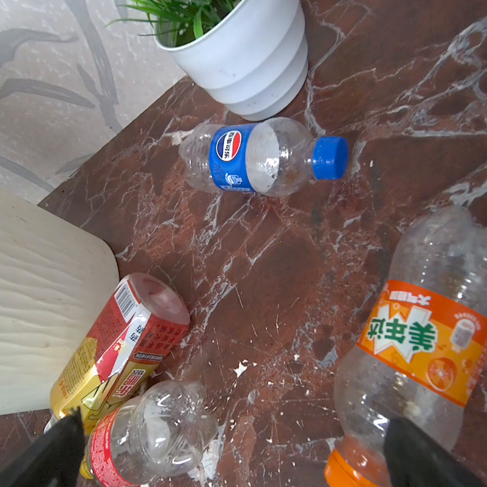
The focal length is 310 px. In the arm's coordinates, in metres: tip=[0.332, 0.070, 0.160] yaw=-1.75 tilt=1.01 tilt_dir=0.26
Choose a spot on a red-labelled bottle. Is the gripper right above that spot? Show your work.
Red-labelled bottle: pixel (149, 433)
Spot straight below the gripper: (331, 415)
Offset right in the picture ≈ -0.123 m
Offset up in the picture ≈ -0.013 m
Picture right, in the arm's axes = (cos(yaw), sin(yaw)) = (cos(-1.75), sin(-1.75)) = (-0.178, -0.984)
Picture up, in the arm's axes = (-sin(yaw), cos(yaw)) = (0.984, -0.178)
Move = offset right · picture right + offset up · picture up = -0.123 · (-0.178, -0.984) + (-0.013) · (0.984, -0.178) = (0.009, 0.123) m
Goal = tip + move = (0.332, 0.070) + (0.009, 0.123) = (0.341, 0.193) m
Length of the move = √(0.009² + 0.123²) = 0.123 m
Lined up (within 0.02 m)? 0.123 ≥ 0.02, so no
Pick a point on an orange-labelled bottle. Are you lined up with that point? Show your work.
Orange-labelled bottle: pixel (427, 339)
Spot straight below the gripper: (331, 415)
Offset right in the picture ≈ 0.056 m
Offset up in the picture ≈ 0.032 m
Picture right, in the arm's axes = (cos(yaw), sin(yaw)) = (cos(-1.75), sin(-1.75)) = (-0.178, -0.984)
Picture up, in the arm's axes = (-sin(yaw), cos(yaw)) = (0.984, -0.178)
Move = offset right · picture right + offset up · picture up = 0.056 · (-0.178, -0.984) + 0.032 · (0.984, -0.178) = (0.022, -0.061) m
Goal = tip + move = (0.332, 0.070) + (0.022, -0.061) = (0.354, 0.009) m
Length of the move = √(0.022² + (-0.061)²) = 0.065 m
Lined up (within 0.02 m)? 0.065 ≥ 0.02, so no
